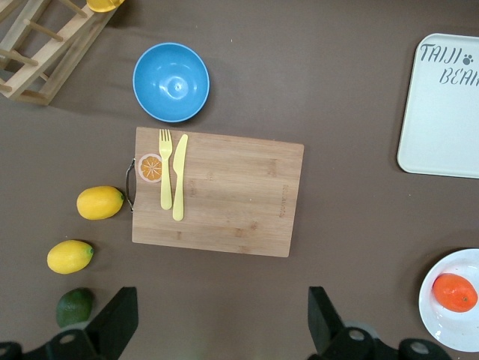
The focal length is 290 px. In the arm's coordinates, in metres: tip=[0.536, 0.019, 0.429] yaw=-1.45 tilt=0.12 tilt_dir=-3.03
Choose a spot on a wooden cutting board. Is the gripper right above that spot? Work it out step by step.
Wooden cutting board: pixel (242, 180)
Spot straight below the gripper: (236, 170)
Offset right in the picture ≈ 0.010 m
Offset up in the picture ≈ -0.020 m
Picture right, in the arm's axes = (cos(yaw), sin(yaw)) = (cos(-1.45), sin(-1.45)) = (0.121, -0.993)
Picture up, in the arm's axes = (-sin(yaw), cos(yaw)) = (0.993, 0.121)
Move = offset right × picture right + offset up × picture up = 0.010 × (0.121, -0.993) + (-0.020) × (0.993, 0.121) = (-0.019, -0.012) m
New position = tip + move = (0.536, 0.019) + (-0.019, -0.012) = (0.517, 0.007) m
Length of the move = √((-0.019)² + (-0.012)²) = 0.022 m
Lined up (within 0.02 m)? 0.022 ≥ 0.02, so no
